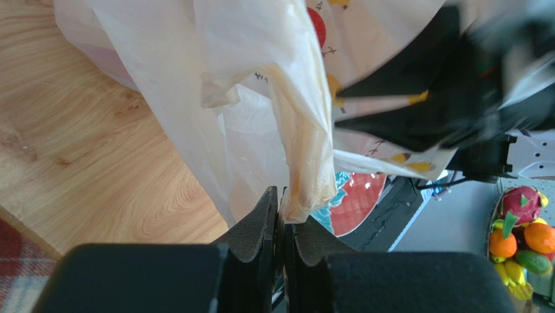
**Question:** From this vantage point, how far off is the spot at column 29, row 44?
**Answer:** 21.6 cm

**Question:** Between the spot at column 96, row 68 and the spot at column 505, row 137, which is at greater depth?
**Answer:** the spot at column 505, row 137

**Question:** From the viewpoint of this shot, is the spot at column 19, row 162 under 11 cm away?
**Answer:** nope

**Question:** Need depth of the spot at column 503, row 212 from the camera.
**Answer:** 76.6 cm

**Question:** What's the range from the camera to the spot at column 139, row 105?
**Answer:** 26.4 cm

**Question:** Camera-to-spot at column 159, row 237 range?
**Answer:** 28.6 cm

